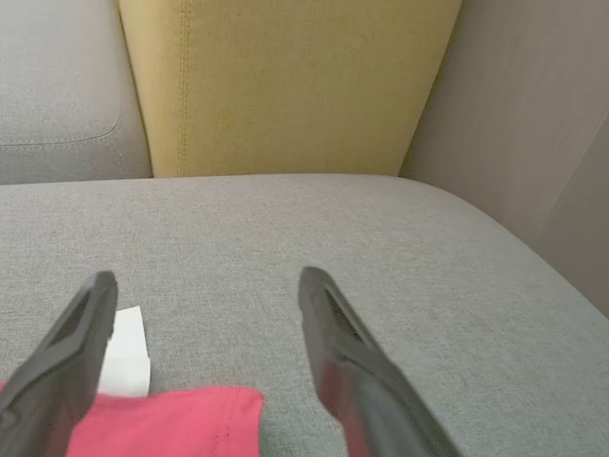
- closer to viewer the yellow backrest at column 291, row 19 vs the spot at column 274, row 233: The spot at column 274, row 233.
- closer to viewer the white tag at column 126, row 363 vs the spot at column 207, row 259: The white tag at column 126, row 363.
- closer to viewer the spot at column 170, row 339 vs the spot at column 402, row 36: The spot at column 170, row 339.
- closer to viewer the spot at column 572, row 133 vs the spot at column 451, row 123: The spot at column 572, row 133.
- the spot at column 440, row 23 camera range: 48.9 cm.
